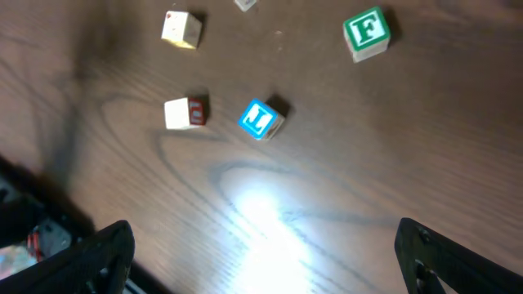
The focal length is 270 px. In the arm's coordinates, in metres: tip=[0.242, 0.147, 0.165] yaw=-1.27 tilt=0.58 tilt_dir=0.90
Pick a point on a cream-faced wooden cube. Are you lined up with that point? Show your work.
Cream-faced wooden cube: at (182, 25)
Going straight down, the gripper lands at: (321, 188)
Offset right in the image ≈ -0.143 m
Offset up in the image ≈ 0.171 m
Image right, in the arm's axes = (cos(yaw), sin(yaw)) = (cos(-1.27), sin(-1.27)) = (0.296, -0.955)
Image up, in the arm's axes = (-sin(yaw), cos(yaw)) = (0.955, 0.296)
Move = offset right * image right + offset up * image up = -0.143 * (0.296, -0.955) + 0.171 * (0.955, 0.296) = (0.121, 0.187) m
Target = tip + move = (0.242, 0.147) + (0.121, 0.187) = (0.363, 0.334) m
Distance to move = sqrt(0.121^2 + 0.187^2) = 0.223 m
Lined up (within 0.02 m)? 0.223 >= 0.02, so no
